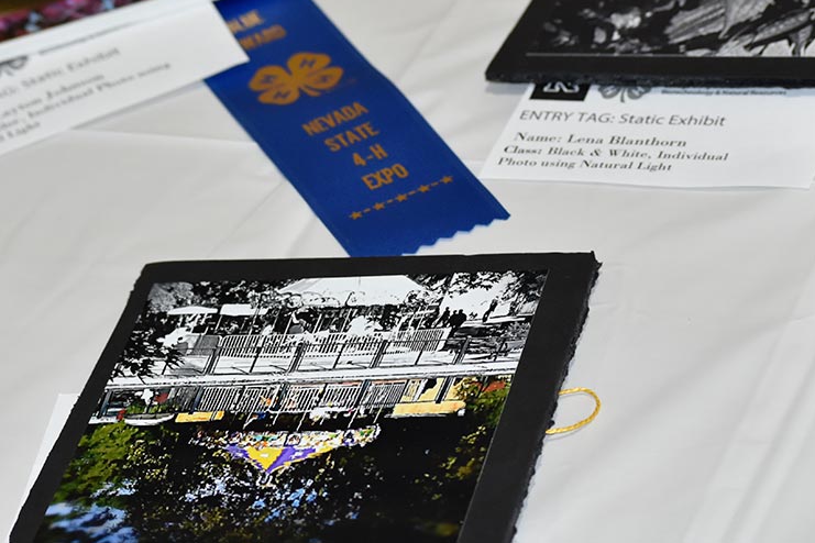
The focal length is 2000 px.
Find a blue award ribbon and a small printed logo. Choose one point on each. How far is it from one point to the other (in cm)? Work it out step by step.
Blue award ribbon: pixel (343, 130), depth ≈ 67.7 cm
Small printed logo: pixel (296, 78), depth ≈ 70.6 cm
Gap in the image plane ≈ 2.7 cm
Depth gap = 70.6 − 67.7 = 2.9 cm
Straight-line distance = √(gap in the image plane² + depth gap²) = √(2.7² + 2.9²) = 4.0 cm
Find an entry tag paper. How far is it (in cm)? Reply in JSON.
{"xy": [667, 135], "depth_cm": 64.3}
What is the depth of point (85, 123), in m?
0.705
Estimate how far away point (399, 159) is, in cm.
66.0
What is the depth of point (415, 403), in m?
0.571
